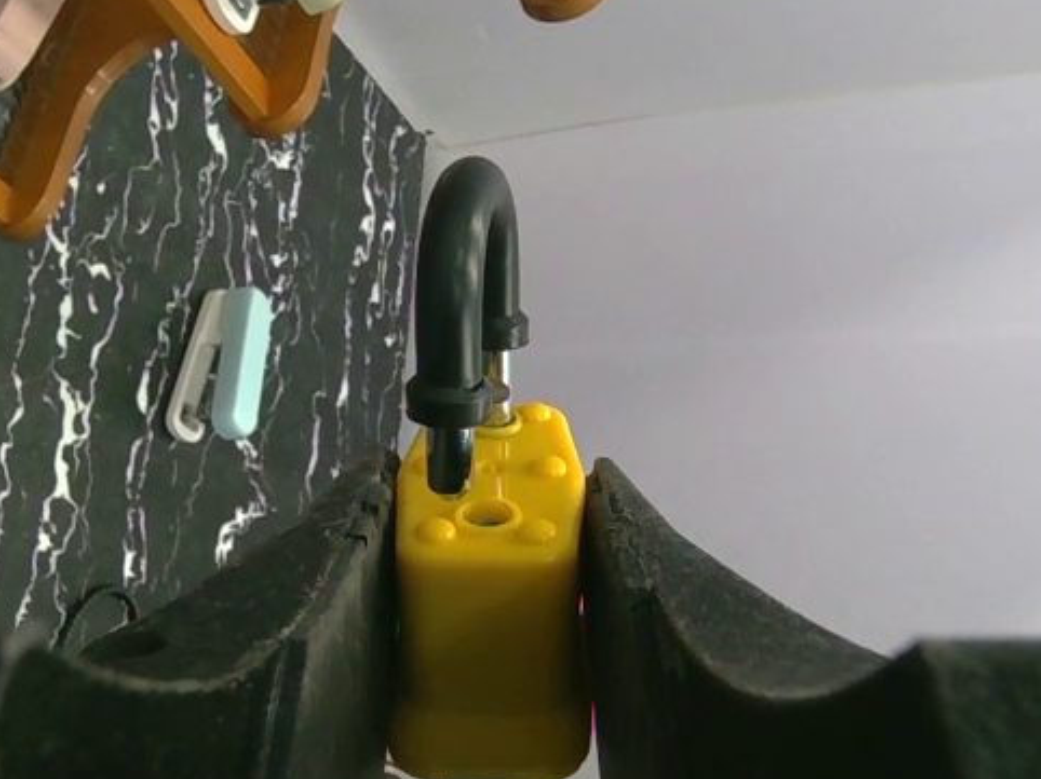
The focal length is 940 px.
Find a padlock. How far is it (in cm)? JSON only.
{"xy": [493, 711], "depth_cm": 11.9}
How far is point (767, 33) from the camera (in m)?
0.803
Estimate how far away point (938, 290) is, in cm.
78.4
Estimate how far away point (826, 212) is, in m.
0.841
